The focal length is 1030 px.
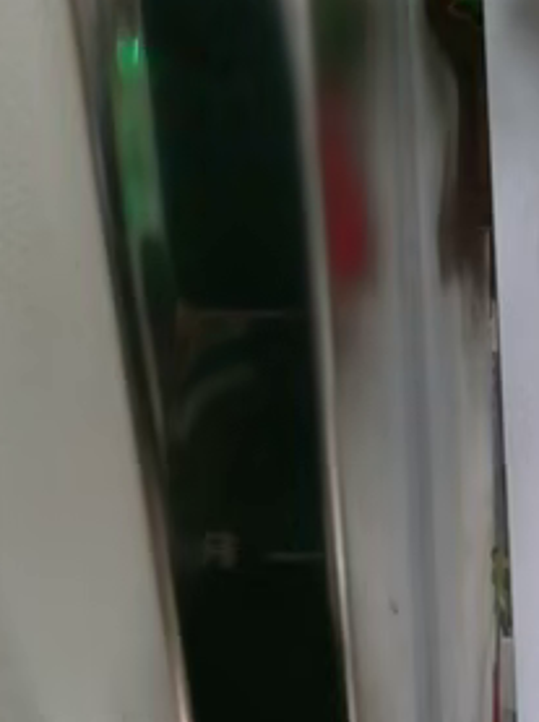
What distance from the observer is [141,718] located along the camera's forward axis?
0.10 metres

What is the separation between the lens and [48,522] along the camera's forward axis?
0.324ft

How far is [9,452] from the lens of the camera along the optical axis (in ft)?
0.32

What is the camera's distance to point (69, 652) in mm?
103

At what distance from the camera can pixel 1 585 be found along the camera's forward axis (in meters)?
0.10

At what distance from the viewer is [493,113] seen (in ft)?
0.27

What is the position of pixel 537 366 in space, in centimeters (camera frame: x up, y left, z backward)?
(-0.1, -2.3, -8.6)

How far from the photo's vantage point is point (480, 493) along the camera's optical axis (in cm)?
9.0

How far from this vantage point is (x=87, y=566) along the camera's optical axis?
0.327 ft

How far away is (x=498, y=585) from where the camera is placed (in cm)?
9.2

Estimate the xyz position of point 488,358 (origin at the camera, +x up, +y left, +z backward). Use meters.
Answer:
(0.000, -0.018, -0.087)
